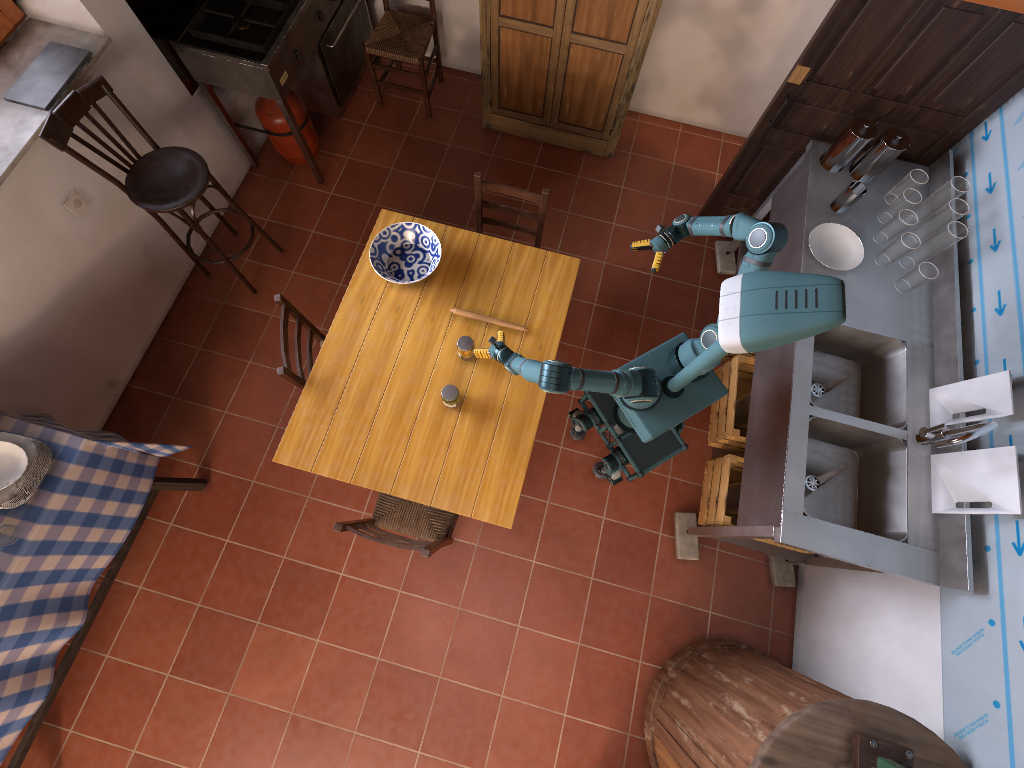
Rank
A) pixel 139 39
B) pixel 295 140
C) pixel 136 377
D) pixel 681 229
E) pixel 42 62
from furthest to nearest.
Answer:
pixel 295 140, pixel 136 377, pixel 139 39, pixel 42 62, pixel 681 229

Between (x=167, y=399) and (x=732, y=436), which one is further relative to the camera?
(x=167, y=399)

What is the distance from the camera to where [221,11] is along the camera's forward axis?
2.49 m

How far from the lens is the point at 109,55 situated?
2131mm

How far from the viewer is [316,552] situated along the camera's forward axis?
2.44m

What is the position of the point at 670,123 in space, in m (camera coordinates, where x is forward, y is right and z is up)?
(3.464, 1.210, 1.988)

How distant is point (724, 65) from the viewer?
3.02m

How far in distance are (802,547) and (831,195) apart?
1636 millimetres

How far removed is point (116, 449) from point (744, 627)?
10.350 feet

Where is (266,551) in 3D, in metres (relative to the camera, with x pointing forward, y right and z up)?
(2.435, -1.317, -0.899)

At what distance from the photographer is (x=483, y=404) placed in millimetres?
1908

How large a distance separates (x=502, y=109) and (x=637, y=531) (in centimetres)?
294.1

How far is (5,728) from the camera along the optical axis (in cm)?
179.6

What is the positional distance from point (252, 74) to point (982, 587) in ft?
12.88

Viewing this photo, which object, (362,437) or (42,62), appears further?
(42,62)

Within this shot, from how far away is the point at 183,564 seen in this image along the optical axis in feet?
7.87

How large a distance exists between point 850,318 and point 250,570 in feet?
10.32

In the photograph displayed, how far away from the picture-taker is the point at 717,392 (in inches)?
69.37

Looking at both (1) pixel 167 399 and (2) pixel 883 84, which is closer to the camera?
(2) pixel 883 84

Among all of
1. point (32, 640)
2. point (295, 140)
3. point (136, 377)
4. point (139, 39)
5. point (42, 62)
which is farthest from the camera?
point (295, 140)

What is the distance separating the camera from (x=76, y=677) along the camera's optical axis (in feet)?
7.31

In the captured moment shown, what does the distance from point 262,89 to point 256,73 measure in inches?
3.84

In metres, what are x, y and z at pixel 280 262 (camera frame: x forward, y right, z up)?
(2.972, -1.516, 0.796)
